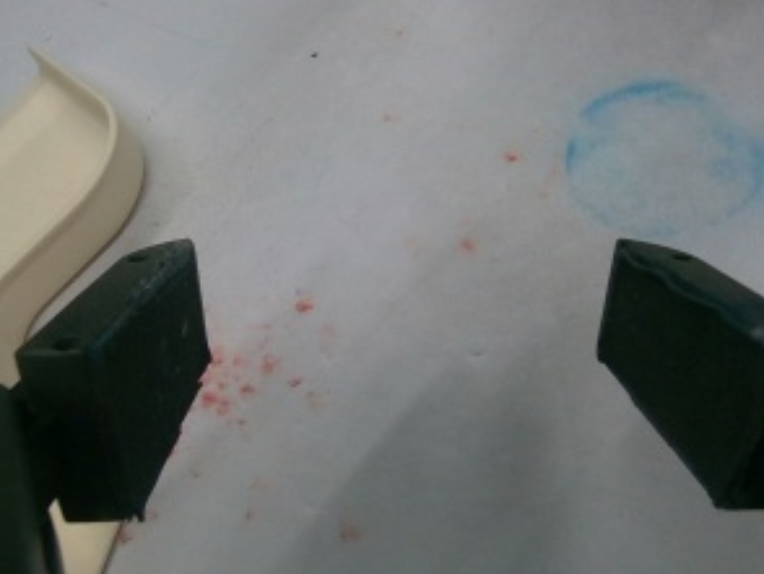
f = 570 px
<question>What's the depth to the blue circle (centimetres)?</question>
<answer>14.0 centimeters</answer>
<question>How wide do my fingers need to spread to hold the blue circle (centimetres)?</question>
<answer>4.7 centimeters</answer>
